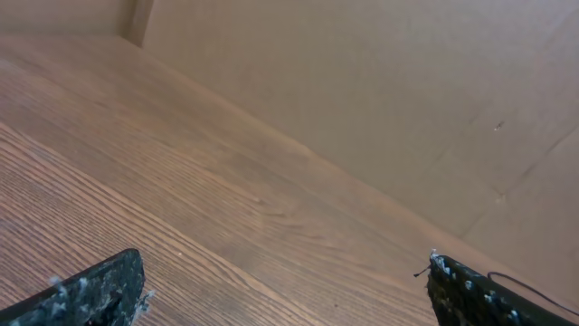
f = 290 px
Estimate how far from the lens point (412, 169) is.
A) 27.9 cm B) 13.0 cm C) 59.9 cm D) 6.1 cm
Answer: C
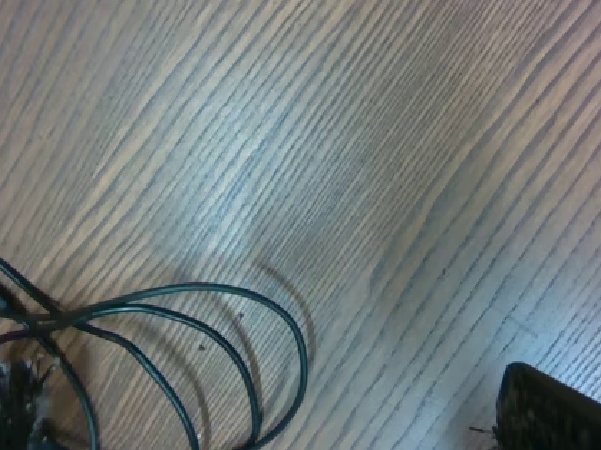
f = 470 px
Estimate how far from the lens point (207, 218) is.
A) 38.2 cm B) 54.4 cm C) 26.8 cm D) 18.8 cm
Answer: C
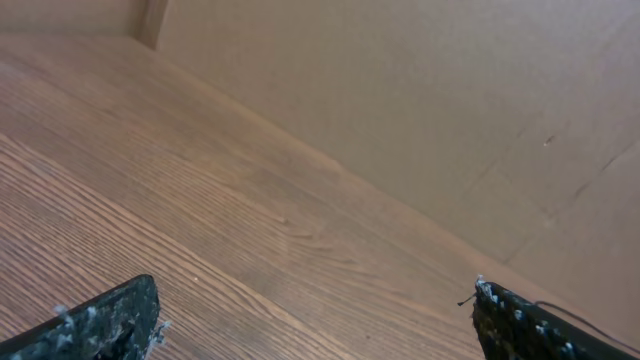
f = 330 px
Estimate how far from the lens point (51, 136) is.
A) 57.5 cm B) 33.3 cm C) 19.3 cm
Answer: B
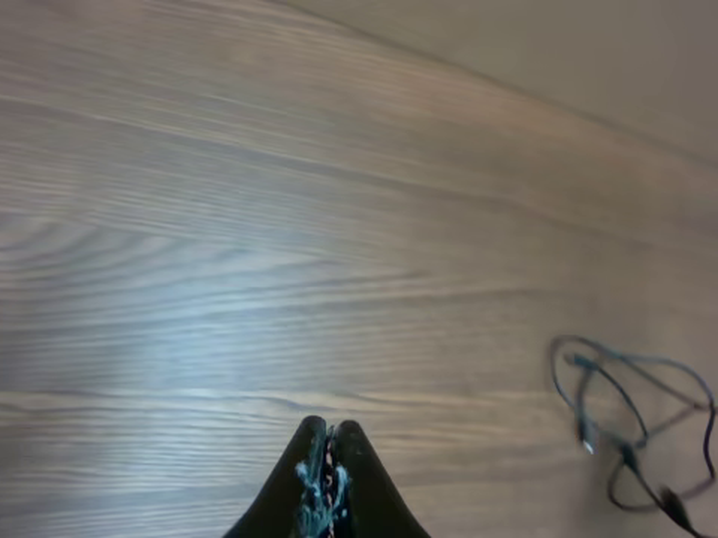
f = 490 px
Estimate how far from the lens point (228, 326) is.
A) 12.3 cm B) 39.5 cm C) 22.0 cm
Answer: B
